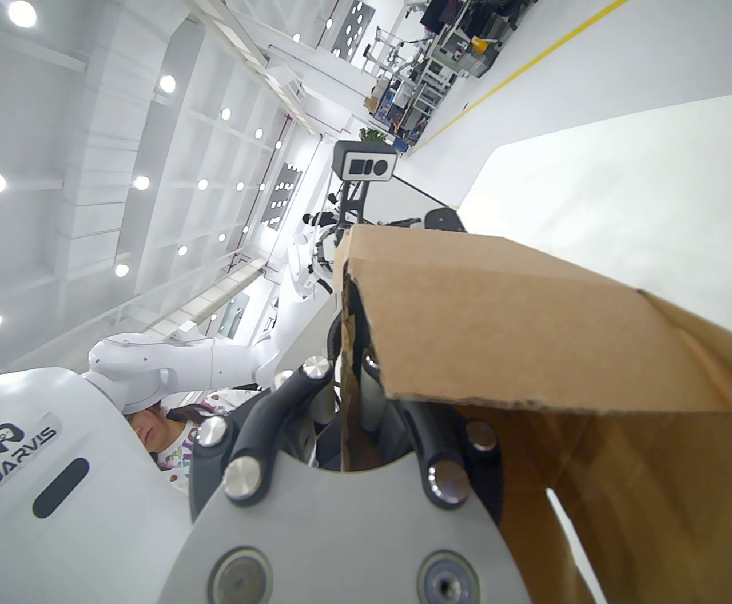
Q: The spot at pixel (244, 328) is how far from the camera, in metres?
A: Around 5.61 metres.
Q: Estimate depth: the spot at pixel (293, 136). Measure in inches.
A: Around 238 inches.
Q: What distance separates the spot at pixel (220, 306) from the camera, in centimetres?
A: Around 555 centimetres.
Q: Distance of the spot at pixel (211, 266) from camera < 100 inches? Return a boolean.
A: False
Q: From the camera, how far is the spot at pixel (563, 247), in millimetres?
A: Around 300 millimetres.
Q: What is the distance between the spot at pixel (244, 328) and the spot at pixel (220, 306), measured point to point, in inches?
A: Around 26 inches.
